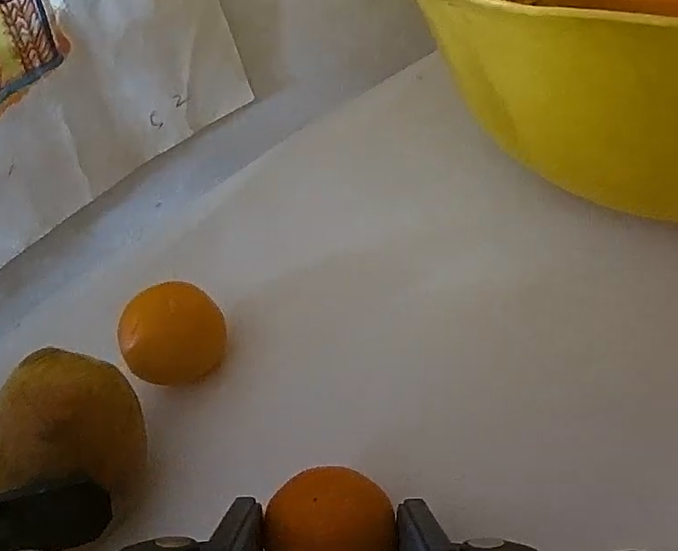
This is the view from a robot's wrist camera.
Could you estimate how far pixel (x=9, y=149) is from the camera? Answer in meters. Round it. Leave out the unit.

0.22

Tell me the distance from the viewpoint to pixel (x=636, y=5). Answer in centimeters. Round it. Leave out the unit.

16

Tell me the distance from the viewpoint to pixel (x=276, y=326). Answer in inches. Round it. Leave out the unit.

9

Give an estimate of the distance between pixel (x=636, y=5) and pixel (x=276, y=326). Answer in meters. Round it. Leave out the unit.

0.15

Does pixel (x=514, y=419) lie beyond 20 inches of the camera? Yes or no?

No

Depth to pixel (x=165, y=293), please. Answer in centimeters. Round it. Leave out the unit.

21

